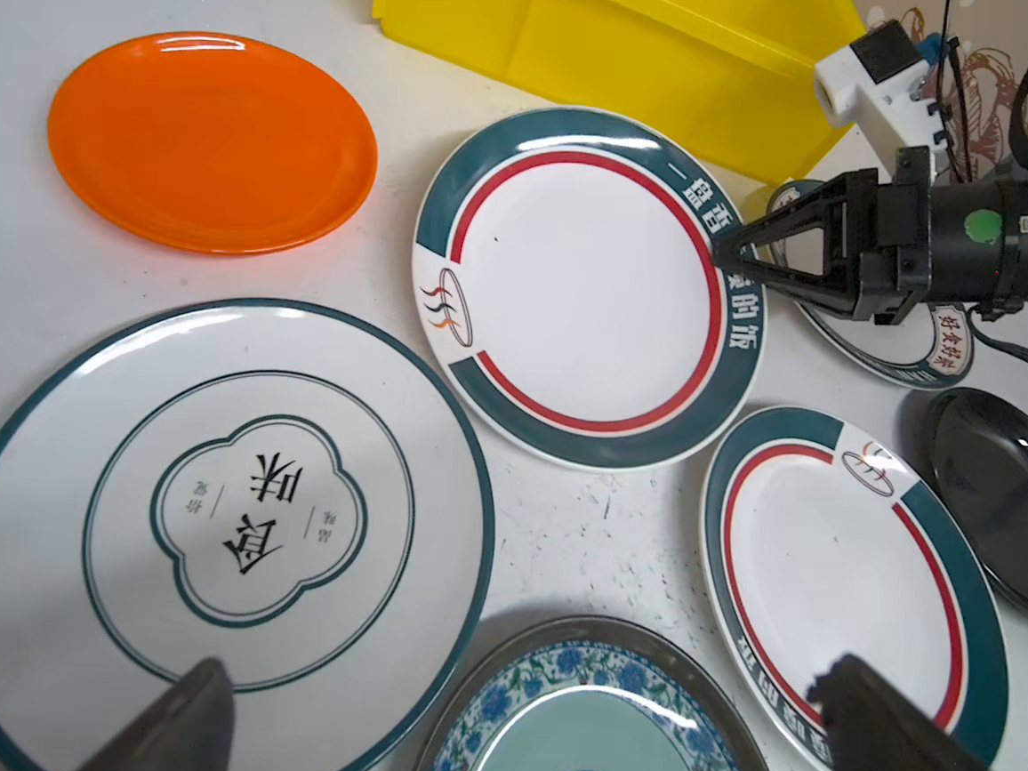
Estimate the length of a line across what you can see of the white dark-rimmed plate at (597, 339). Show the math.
True size ≈ 21.4 cm
Edges: (533, 111), (640, 467)
Size in the image = √((640 − 533)² + (467 − 111)²) = 372 px
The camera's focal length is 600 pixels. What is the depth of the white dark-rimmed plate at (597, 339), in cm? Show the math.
Distance = focal length × true size / size in the image = 600 × 21.4 / 372 = 34.5 cm
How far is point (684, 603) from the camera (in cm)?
28.4
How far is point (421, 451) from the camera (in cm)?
26.8
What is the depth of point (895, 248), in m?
0.281
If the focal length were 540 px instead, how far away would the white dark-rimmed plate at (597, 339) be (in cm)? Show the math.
Distance = focal length × true size / size in the image = 540 × 21.4 / 372 = 31.1 cm
